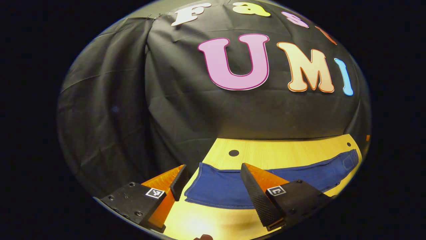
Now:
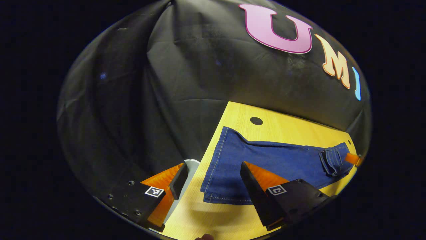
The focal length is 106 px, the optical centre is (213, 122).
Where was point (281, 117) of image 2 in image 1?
[260, 146]
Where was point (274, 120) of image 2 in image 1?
[250, 150]
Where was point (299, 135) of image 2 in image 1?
[273, 161]
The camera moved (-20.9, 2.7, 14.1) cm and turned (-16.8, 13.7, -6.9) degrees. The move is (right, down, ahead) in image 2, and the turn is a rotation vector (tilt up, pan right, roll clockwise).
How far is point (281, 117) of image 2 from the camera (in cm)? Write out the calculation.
Match in image 1: (260, 146)
Lens distortion: too large to triangulate
Depth ~ 41.3 cm
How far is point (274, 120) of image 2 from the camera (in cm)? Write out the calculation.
Match in image 1: (250, 150)
Lens distortion: too large to triangulate
Depth ~ 39.2 cm
